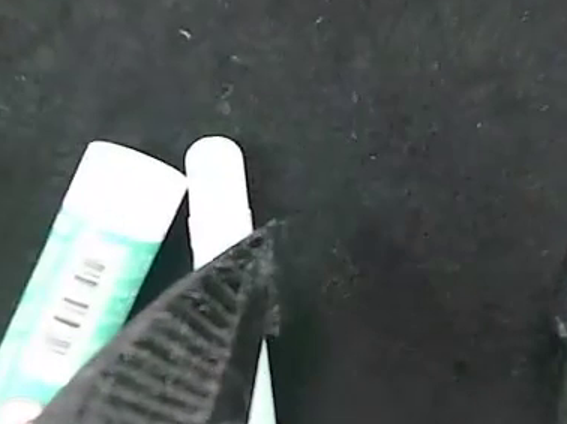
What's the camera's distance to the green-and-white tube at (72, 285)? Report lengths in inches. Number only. 5.6
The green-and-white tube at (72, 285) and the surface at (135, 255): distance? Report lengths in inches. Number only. 0.5
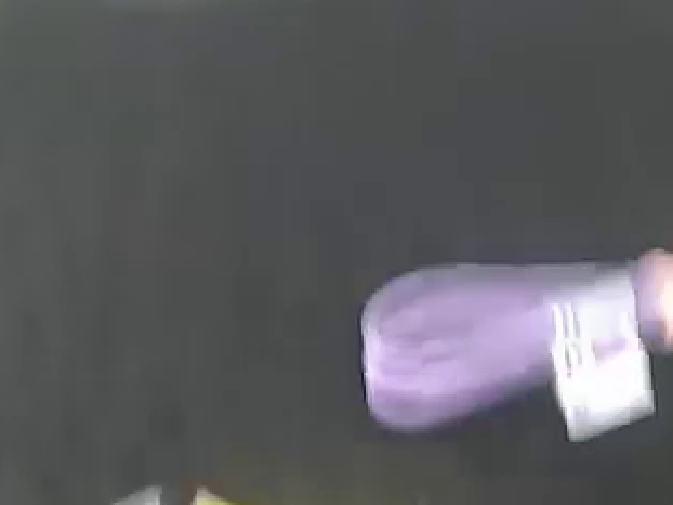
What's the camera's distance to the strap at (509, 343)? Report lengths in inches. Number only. 10.9
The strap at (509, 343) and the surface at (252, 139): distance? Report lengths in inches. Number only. 3.9
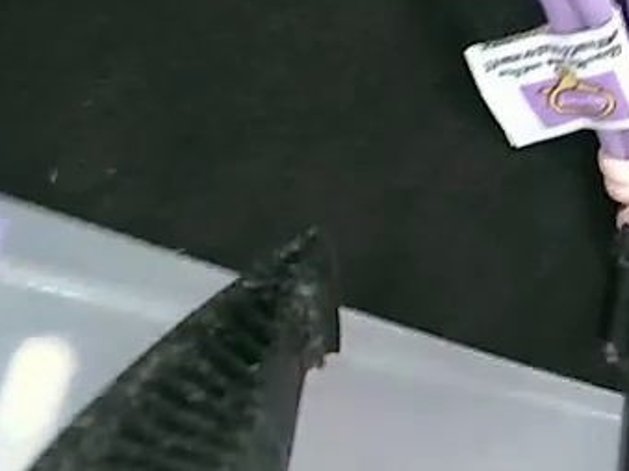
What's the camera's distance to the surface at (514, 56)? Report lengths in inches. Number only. 6.4
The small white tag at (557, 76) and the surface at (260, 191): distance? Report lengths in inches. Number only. 2.5
